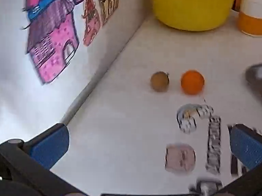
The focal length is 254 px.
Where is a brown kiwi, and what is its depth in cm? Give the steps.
Position in the image: (159, 80)
Endpoints: (160, 71), (160, 92)
Apparent size = 92 - 71 = 21 px
True size ≈ 2.9 cm
Depth = focal length · true size / apparent size = 254 · 2.9 / 21 = 35.1 cm
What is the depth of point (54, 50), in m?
0.240
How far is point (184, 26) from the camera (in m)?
0.492
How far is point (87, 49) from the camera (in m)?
0.297
